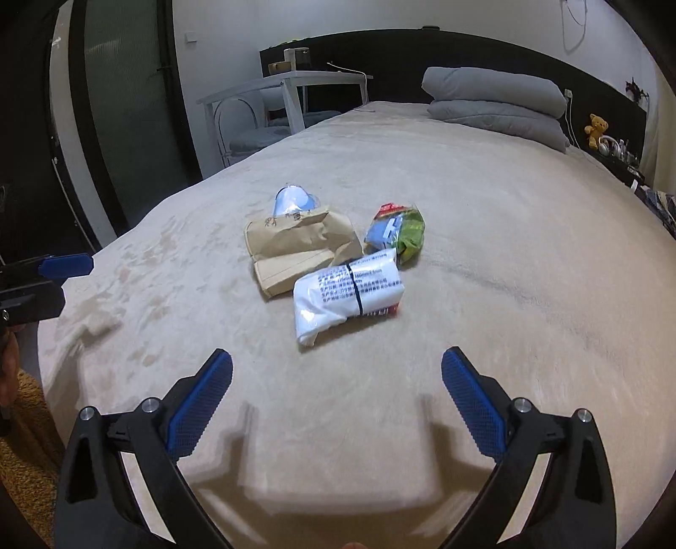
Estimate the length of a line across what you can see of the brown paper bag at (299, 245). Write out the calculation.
True size ≈ 8.1 cm
Endpoints: (254, 261), (353, 228)
Size in the image = sqrt((353 - 254)^2 + (261 - 228)^2) = 104 px
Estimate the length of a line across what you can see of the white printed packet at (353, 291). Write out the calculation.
True size ≈ 7.0 cm
Endpoints: (295, 315), (399, 274)
Size in the image = sqrt((399 - 295)^2 + (315 - 274)^2) = 112 px
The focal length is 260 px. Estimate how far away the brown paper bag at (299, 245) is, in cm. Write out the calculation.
Depth = focal length * true size / size in the image = 260 * 8.1 / 104 = 20.2 cm
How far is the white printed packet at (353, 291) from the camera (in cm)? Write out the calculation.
Depth = focal length * true size / size in the image = 260 * 7.0 / 112 = 16.2 cm
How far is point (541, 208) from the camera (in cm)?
27.2
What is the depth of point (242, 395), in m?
0.144
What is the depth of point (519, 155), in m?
0.486
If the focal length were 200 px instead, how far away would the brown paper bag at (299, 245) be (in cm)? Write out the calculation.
Depth = focal length * true size / size in the image = 200 * 8.1 / 104 = 15.6 cm
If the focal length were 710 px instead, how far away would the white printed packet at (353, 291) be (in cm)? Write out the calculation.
Depth = focal length * true size / size in the image = 710 * 7.0 / 112 = 44.4 cm
